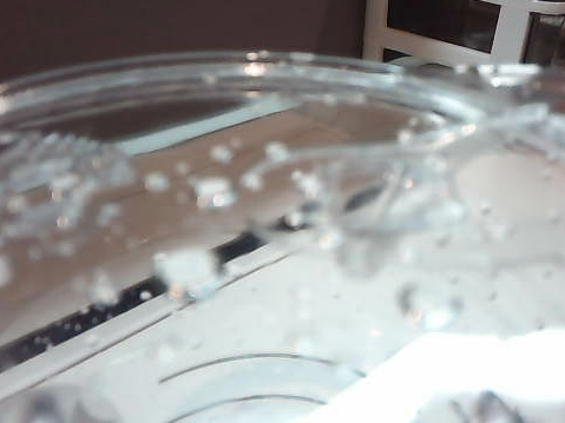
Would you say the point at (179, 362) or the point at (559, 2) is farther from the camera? the point at (559, 2)
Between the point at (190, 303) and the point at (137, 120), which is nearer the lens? the point at (190, 303)
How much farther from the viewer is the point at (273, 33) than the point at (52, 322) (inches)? roughly 6.0 inches
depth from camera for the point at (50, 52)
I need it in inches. roughly 12.1 inches
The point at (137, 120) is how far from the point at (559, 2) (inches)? roughly 11.3 inches
